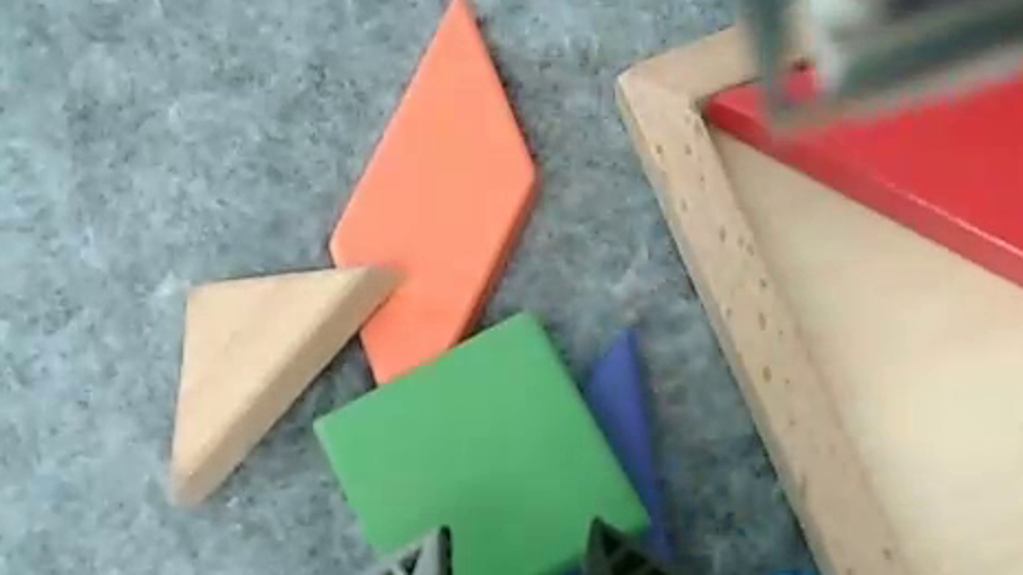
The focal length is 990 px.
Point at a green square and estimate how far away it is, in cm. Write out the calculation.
Pixel: (483, 446)
Edges: (369, 537), (589, 414)
Size in the image = sqrt((589 - 369)^2 + (537 - 414)^2) = 252 px
Actual size: about 3.4 cm
Distance = focal length * actual size / size in the image = 990 * 3.4 / 252 = 13.4 cm
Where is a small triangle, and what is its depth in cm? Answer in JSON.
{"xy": [259, 335], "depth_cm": 15.4}
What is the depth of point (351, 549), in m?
0.15
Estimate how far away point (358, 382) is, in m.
0.16
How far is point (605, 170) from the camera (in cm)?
16.4
